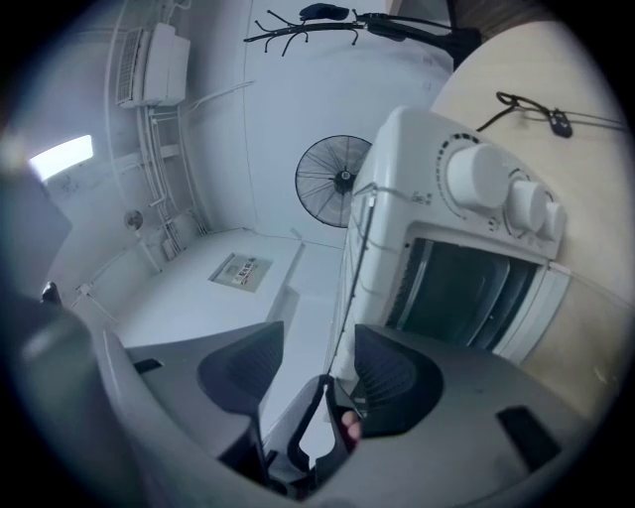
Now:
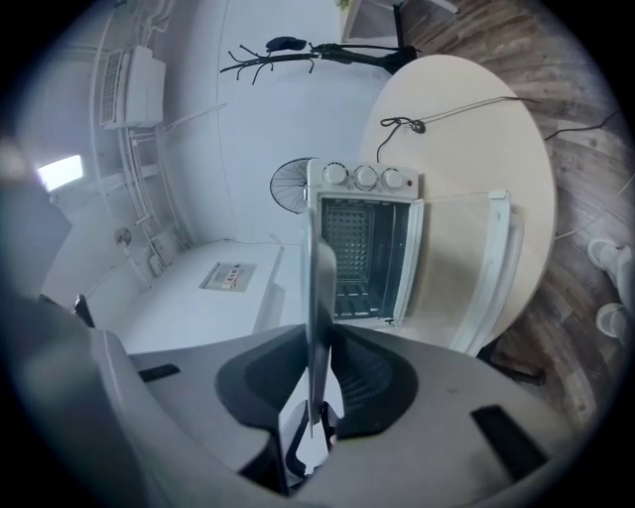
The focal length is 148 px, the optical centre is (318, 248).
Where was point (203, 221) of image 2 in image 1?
[222, 207]
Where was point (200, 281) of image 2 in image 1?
[211, 272]
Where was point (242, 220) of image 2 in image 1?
[262, 210]
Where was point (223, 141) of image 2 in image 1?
[247, 122]
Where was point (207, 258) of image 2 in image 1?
[222, 247]
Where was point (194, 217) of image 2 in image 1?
[213, 202]
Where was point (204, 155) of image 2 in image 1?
[226, 137]
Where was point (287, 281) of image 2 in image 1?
[302, 284]
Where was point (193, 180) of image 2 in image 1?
[214, 163]
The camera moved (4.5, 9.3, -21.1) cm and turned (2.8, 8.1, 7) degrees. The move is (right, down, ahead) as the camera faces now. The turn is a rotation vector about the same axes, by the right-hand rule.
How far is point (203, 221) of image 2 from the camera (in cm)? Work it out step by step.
Match in image 1: (222, 207)
Lens distortion: too large to triangulate
Depth by eye ≈ 189.2 cm
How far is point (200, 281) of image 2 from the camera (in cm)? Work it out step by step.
Match in image 1: (211, 272)
Lens distortion: too large to triangulate
Depth by eye ≈ 141.1 cm
